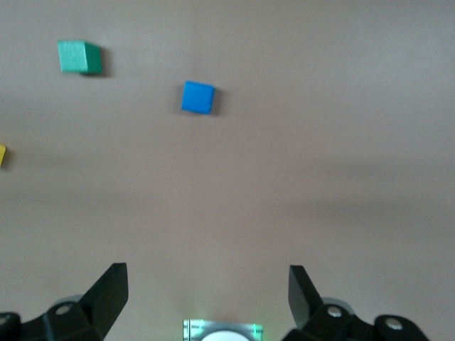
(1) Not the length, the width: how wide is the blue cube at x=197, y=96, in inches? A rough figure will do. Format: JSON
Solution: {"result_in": 2}
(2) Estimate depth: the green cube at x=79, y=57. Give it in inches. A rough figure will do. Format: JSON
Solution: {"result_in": 18}
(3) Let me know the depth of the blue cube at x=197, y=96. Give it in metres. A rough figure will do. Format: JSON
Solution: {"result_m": 0.47}
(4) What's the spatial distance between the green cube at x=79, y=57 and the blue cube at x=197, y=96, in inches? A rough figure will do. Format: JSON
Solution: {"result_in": 8}
